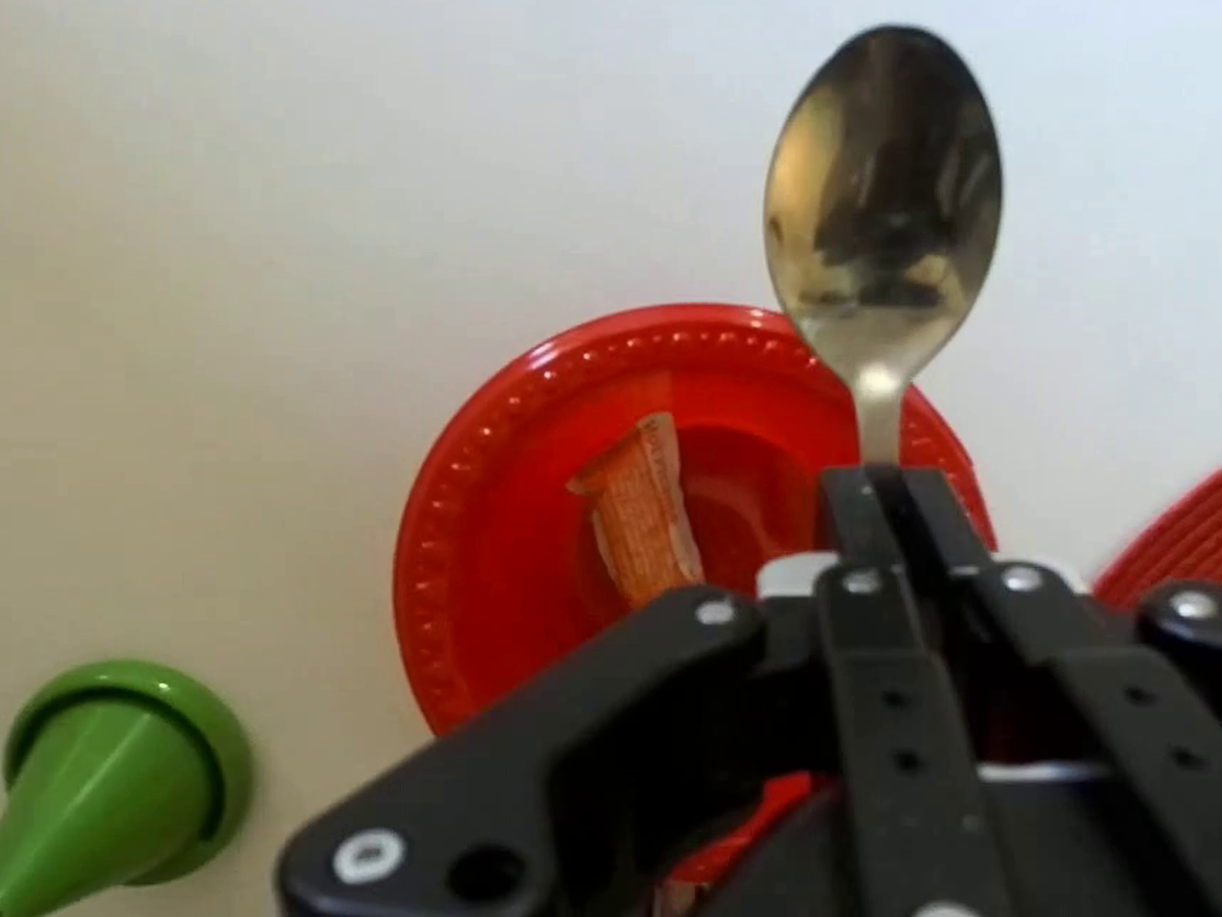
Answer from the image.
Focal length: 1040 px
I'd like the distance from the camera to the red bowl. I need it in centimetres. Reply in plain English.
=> The camera is 27.0 centimeters from the red bowl.
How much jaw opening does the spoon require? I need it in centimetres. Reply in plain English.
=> 3.8 centimeters
